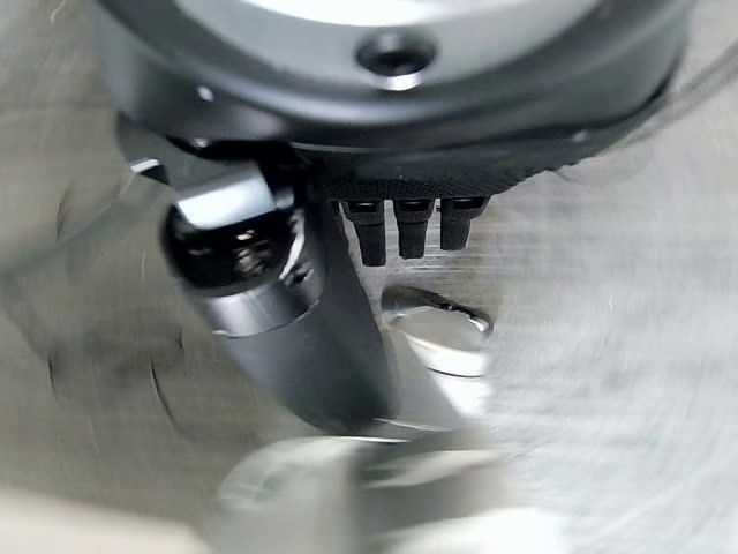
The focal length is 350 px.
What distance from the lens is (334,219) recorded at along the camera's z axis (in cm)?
6.8

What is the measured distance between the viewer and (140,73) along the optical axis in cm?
3.8

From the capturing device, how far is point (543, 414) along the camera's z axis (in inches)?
22.32

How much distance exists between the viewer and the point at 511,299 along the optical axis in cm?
55.9

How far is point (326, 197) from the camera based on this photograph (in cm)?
6.1

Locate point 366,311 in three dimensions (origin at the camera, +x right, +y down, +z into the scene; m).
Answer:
(0.000, 0.005, 0.078)

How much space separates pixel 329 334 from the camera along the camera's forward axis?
0.067 meters

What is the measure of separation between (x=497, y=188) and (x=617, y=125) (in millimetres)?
20

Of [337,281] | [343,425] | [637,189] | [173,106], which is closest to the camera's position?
[173,106]

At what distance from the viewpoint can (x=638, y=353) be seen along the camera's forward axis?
0.561 m

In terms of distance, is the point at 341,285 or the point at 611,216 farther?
the point at 611,216

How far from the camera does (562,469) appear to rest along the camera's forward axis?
1.863ft

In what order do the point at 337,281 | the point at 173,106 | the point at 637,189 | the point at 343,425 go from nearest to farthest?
the point at 173,106 < the point at 337,281 < the point at 343,425 < the point at 637,189

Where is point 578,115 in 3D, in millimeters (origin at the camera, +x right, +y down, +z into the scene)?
(26, -21, 43)

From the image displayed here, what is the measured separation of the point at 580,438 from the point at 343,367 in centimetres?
65.0

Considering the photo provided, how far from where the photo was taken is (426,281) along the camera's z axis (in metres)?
0.555

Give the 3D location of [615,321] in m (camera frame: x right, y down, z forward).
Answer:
(0.402, 0.055, 0.560)

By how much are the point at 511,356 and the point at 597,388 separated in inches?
6.07

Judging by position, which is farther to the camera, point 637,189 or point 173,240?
point 637,189

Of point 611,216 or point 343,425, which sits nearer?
point 343,425

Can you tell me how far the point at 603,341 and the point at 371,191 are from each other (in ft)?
2.097

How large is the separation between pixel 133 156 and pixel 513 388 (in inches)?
23.88
